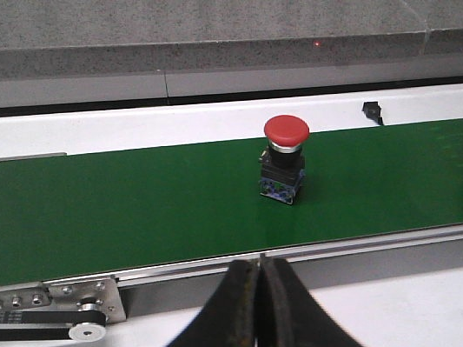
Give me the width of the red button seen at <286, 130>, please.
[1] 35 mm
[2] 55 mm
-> [1]
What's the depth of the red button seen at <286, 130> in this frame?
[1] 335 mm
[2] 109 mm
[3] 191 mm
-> [1]
